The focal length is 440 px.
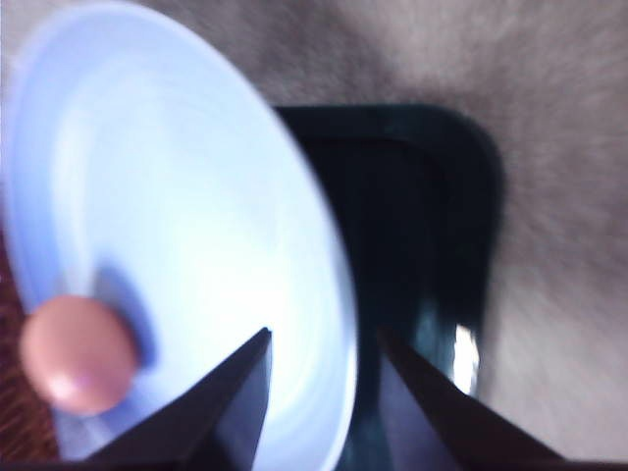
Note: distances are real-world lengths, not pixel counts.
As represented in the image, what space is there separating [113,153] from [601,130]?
0.573ft

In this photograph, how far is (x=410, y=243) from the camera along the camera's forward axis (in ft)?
0.431

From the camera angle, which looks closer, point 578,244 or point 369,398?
point 578,244

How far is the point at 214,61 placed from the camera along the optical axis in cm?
13.4

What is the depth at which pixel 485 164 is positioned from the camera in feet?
0.381

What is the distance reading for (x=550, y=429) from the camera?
0.417 feet

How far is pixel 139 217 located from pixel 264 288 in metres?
0.071

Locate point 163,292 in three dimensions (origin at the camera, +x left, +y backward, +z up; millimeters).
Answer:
(71, -200, -26)

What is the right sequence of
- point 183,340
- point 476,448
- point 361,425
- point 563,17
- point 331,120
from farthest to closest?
point 183,340
point 361,425
point 331,120
point 563,17
point 476,448

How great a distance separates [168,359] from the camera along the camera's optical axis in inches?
8.22

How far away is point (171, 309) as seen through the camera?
7.85 inches

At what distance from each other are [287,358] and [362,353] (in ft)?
0.101

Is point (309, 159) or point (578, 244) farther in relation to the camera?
point (309, 159)

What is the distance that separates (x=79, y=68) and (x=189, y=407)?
0.139 m

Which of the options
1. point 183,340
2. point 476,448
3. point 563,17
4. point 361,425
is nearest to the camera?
point 476,448

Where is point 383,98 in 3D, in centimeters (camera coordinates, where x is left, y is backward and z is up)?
(-1.8, -13.1, 4.0)

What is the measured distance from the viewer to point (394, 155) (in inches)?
5.03

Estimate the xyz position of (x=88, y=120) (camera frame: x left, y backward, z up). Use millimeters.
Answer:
(96, -183, 47)

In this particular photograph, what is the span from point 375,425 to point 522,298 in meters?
0.068

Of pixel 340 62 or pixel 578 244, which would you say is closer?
pixel 578 244

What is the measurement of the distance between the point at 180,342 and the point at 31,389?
169 millimetres

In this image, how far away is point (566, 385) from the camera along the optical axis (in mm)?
122

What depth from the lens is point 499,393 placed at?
0.133 m
